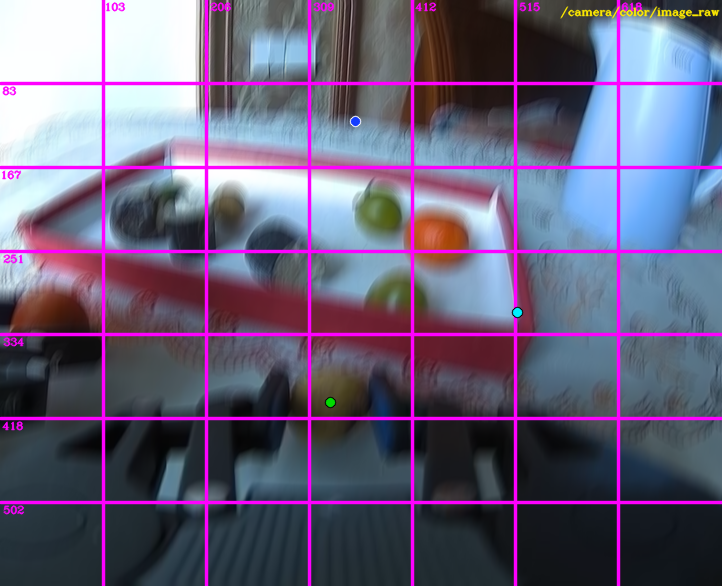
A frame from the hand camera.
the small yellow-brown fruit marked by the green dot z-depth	12.4 centimeters
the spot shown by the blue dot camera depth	116.4 centimeters
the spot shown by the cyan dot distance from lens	21.4 centimeters
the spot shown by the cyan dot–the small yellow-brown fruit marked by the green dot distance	13.1 centimeters
